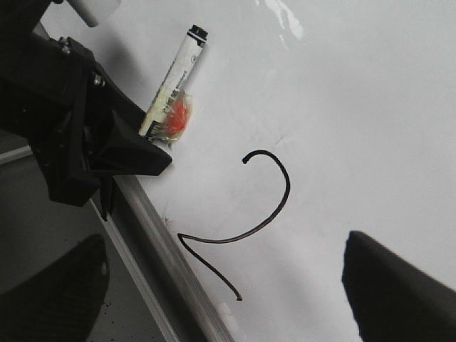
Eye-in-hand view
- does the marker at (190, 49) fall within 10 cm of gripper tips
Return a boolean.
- false
